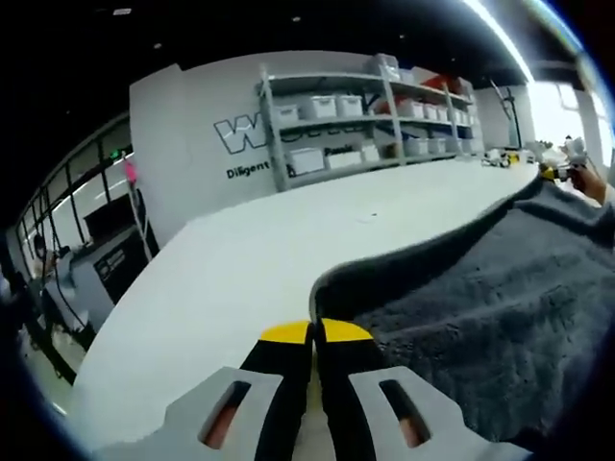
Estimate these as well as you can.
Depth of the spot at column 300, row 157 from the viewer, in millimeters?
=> I'd say 2144 mm.
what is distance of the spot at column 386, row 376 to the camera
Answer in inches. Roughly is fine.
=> It's 2 in away.
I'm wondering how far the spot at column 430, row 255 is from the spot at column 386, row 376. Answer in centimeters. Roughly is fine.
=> Estimated: 15 cm.
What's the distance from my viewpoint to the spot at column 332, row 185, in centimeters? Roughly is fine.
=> 78 cm.
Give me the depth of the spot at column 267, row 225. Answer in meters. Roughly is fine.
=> Estimated at 0.44 m.
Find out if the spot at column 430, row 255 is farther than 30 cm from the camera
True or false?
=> false
